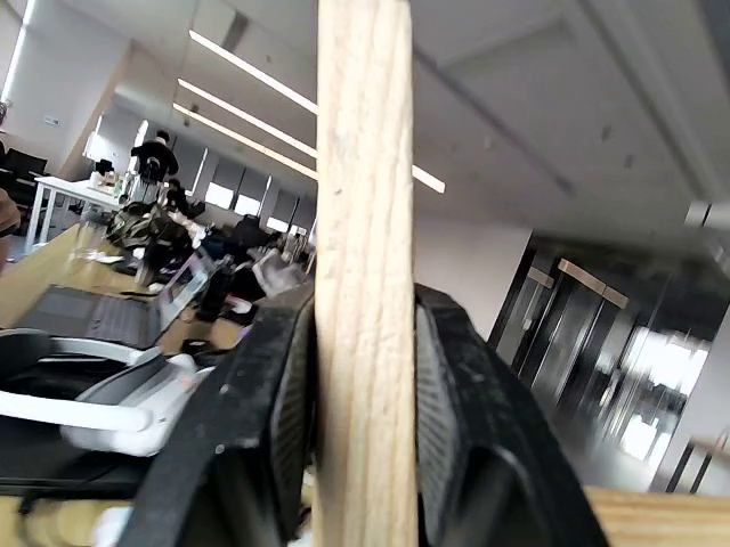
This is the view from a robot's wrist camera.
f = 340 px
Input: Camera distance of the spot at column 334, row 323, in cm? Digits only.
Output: 8
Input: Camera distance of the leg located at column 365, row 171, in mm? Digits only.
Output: 82
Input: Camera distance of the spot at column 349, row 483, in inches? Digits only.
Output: 3
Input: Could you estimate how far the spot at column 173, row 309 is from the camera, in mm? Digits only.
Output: 926
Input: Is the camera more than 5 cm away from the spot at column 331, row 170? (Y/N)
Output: Y.
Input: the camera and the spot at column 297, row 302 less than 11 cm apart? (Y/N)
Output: Y.
